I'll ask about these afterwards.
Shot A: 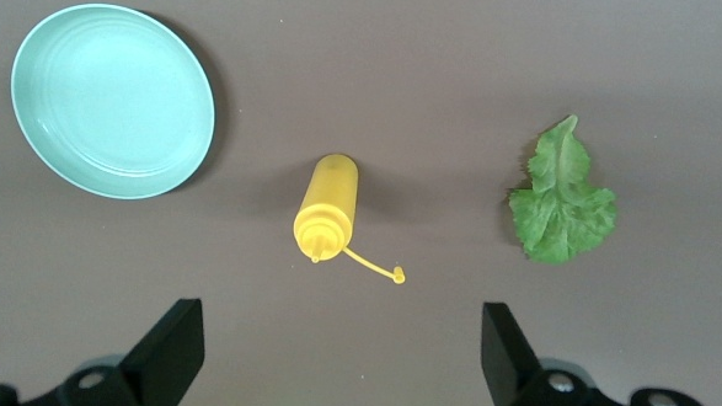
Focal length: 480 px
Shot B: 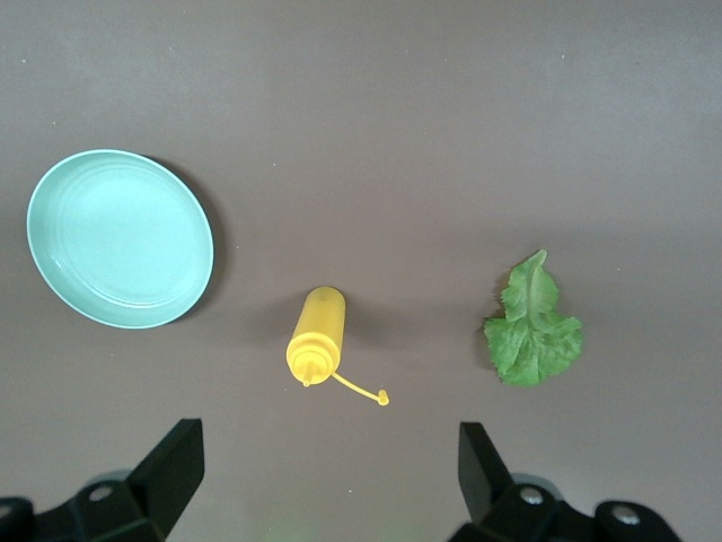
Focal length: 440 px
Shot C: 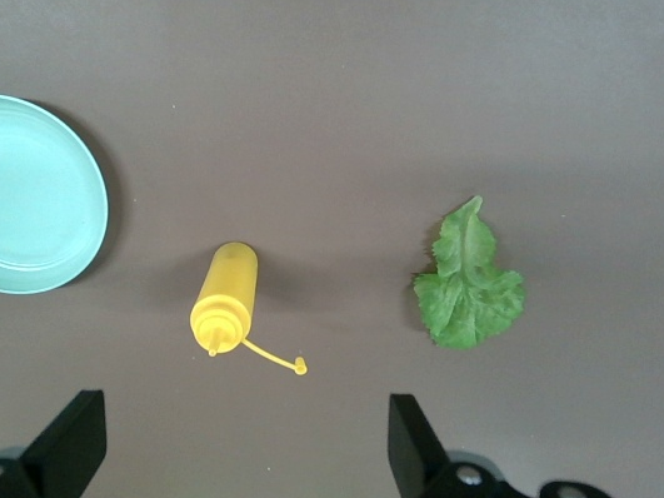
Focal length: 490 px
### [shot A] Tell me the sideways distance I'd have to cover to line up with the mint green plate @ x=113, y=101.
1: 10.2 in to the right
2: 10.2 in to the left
2

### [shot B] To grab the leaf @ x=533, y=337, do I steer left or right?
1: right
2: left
1

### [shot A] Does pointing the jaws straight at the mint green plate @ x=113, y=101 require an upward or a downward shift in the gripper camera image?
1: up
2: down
1

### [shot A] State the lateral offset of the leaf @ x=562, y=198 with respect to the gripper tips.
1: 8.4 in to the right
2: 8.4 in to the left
1

